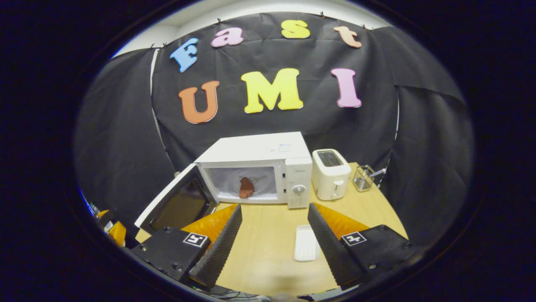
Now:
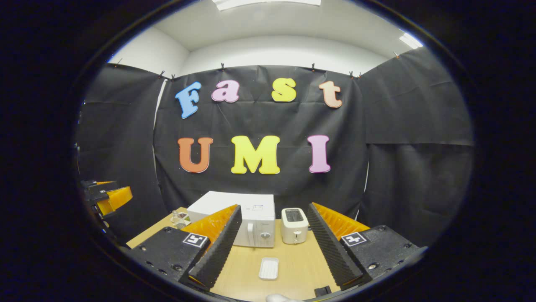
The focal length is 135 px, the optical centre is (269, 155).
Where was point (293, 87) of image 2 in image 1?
[305, 27]
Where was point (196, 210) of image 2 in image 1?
[205, 161]
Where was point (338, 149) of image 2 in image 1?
[367, 86]
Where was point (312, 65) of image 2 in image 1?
[321, 13]
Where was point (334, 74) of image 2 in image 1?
[346, 23]
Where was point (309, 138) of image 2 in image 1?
[333, 71]
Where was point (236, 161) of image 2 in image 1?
[250, 99]
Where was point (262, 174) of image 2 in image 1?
[283, 110]
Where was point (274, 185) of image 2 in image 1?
[298, 122]
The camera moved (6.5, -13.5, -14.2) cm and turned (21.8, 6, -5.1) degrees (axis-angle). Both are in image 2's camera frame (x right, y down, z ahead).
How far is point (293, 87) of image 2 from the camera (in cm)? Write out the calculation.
In image 1: (305, 27)
Lens distortion: too large to triangulate
Depth ≈ 97.9 cm
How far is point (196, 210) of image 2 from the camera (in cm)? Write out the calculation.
In image 1: (205, 161)
Lens distortion: too large to triangulate
Depth ≈ 50.5 cm
